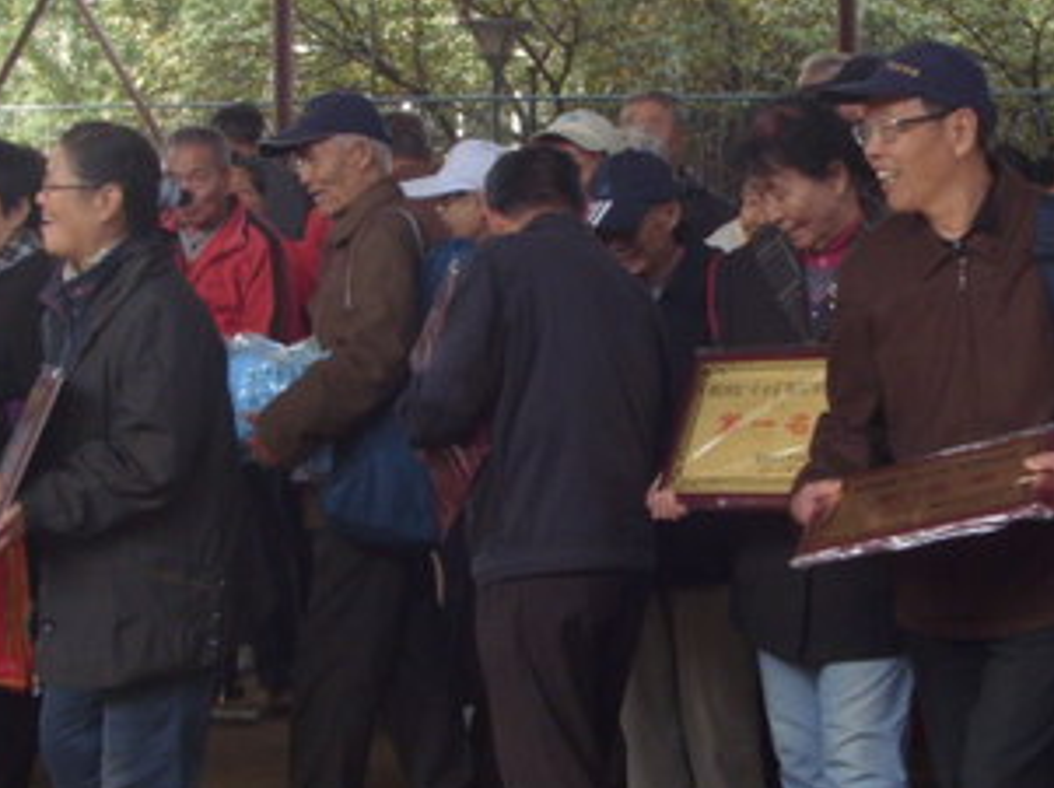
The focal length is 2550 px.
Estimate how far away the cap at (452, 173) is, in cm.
545.0
